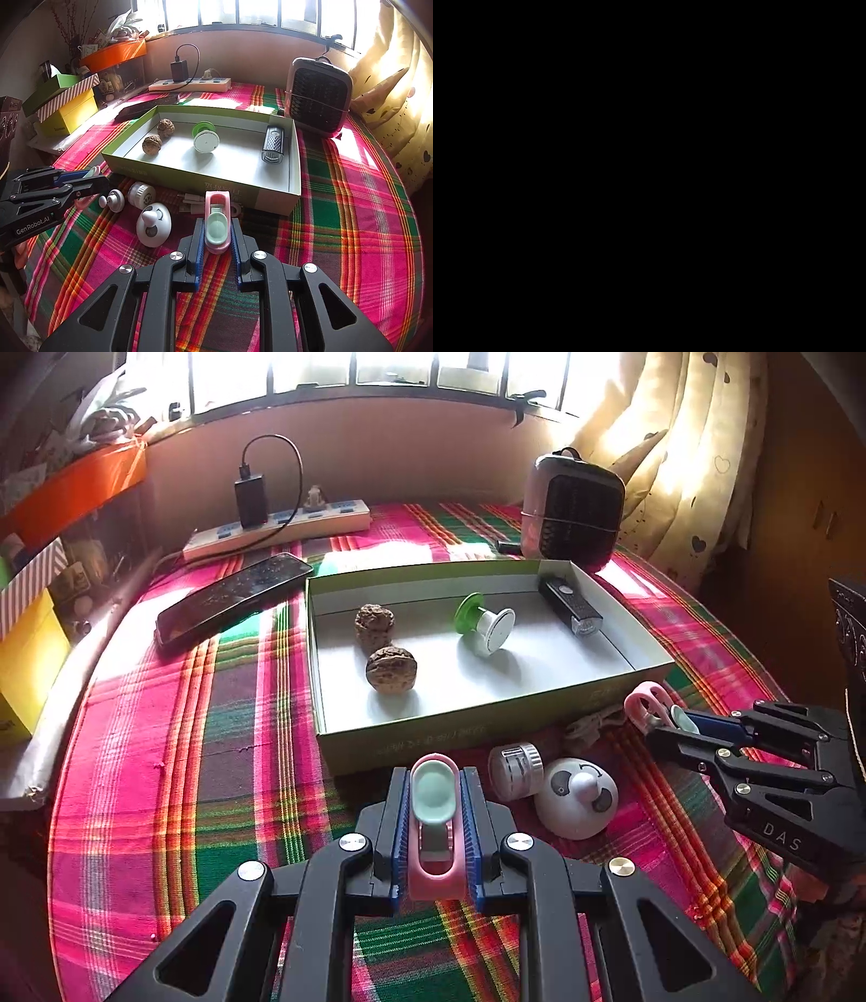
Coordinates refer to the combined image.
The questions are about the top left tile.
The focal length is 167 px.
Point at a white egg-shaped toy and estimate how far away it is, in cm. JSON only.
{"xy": [153, 225], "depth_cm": 13.5}
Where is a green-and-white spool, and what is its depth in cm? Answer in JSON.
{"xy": [205, 138], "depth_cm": 20.6}
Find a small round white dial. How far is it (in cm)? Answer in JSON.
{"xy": [141, 191], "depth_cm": 15.2}
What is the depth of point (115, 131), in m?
0.30
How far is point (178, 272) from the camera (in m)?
0.07
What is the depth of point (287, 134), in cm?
23.6
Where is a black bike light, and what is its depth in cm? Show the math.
Pixel: (273, 145)
Endpoints: (263, 142), (283, 147)
Span in pixels = √((283 − 263)² + (147 − 142)²) = 21 px
Real span ≈ 2.4 cm
Depth = focal length × real span / span in pixels = 167 × 2.4 / 21 = 19.1 cm
